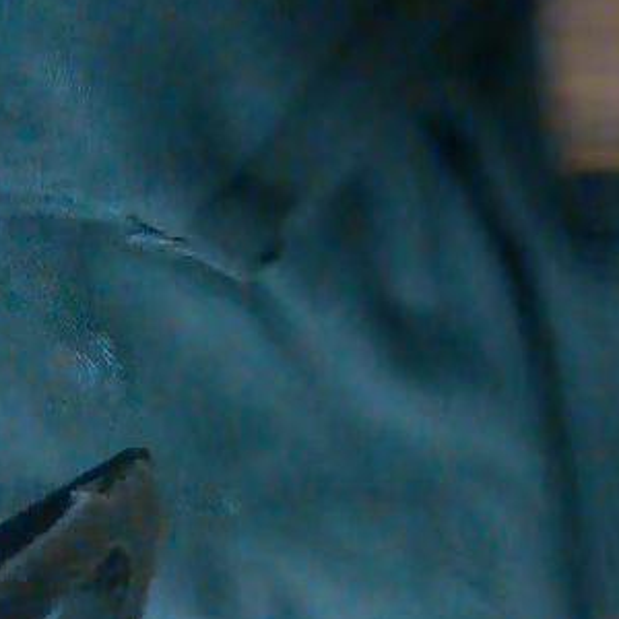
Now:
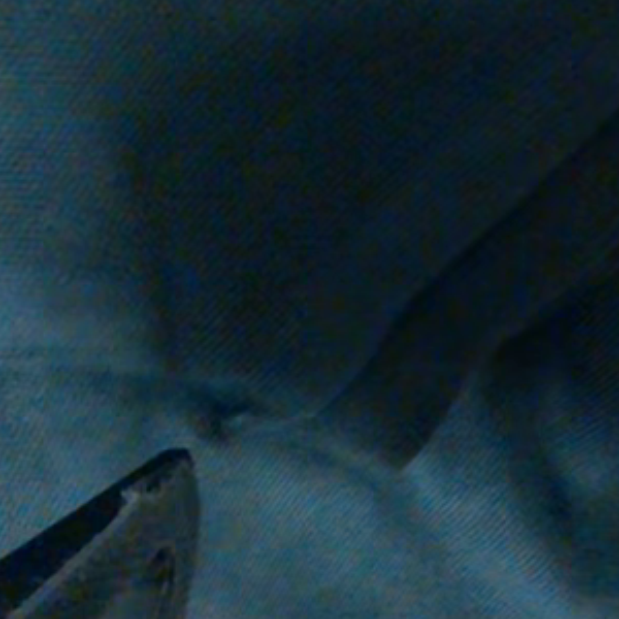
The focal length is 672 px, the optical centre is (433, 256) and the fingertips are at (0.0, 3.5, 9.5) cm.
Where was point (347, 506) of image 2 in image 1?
[240, 327]
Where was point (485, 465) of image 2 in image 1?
[335, 286]
